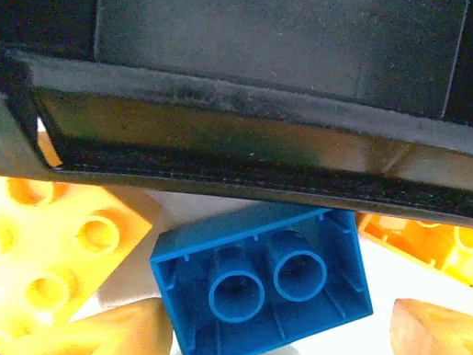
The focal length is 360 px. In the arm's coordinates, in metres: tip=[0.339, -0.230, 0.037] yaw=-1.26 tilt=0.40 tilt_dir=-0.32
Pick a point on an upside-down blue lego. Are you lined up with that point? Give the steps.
Upside-down blue lego: at (261, 295)
Where the gripper would land: (281, 318)
Error right in the picture: about -0.005 m
Error up in the picture: about 0.009 m
Picture right, in the arm's axes = (cos(yaw), sin(yaw)) = (cos(-1.26), sin(-1.26)) = (0.306, -0.952)
Picture up, in the arm's axes = (-sin(yaw), cos(yaw)) = (0.952, 0.306)
Move = error right * picture right + error up * picture up = -0.005 * (0.306, -0.952) + 0.009 * (0.952, 0.306) = (0.007, 0.008) m
New position = tip + move = (0.339, -0.230) + (0.007, 0.008) = (0.346, -0.222) m
Distance to move = sqrt(0.007^2 + 0.008^2) = 0.011 m
Lined up (within 0.02 m)? 0.011 < 0.02, so yes
